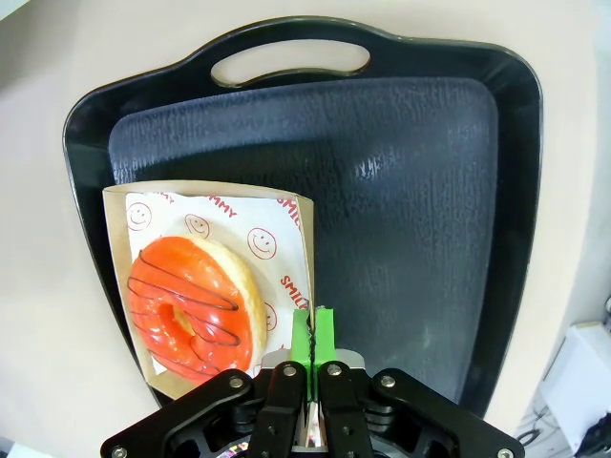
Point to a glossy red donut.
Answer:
(196, 305)

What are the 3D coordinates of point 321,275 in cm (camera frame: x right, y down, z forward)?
(1.0, 2.6, 22.9)

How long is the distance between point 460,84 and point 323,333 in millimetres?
161

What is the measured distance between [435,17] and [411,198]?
115 millimetres

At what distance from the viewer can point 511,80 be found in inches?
6.37

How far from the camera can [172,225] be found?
175mm

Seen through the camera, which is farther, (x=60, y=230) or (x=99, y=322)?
(x=99, y=322)

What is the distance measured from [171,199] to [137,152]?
0.188 feet

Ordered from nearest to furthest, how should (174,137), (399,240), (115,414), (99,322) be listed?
(174,137)
(399,240)
(99,322)
(115,414)

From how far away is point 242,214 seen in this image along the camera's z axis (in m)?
0.161

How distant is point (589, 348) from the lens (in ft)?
3.859

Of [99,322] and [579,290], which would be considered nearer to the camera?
[99,322]

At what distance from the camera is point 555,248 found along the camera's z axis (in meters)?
0.224

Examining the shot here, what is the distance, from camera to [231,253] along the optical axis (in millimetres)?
165

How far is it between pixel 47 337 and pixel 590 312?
78.70 inches

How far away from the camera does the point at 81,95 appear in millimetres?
186

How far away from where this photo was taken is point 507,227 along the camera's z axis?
204mm

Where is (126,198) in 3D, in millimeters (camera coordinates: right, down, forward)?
(-103, -22, 180)
